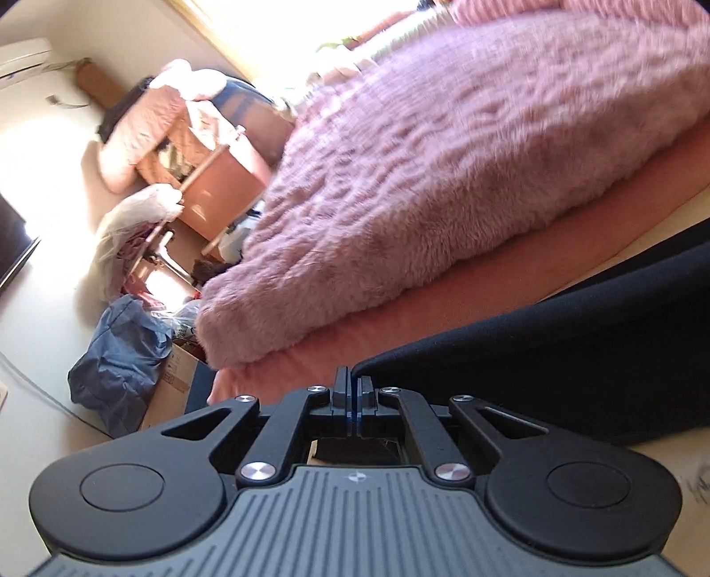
[INFO] estimated depth of the fluffy pink blanket at 443,156: 35 centimeters
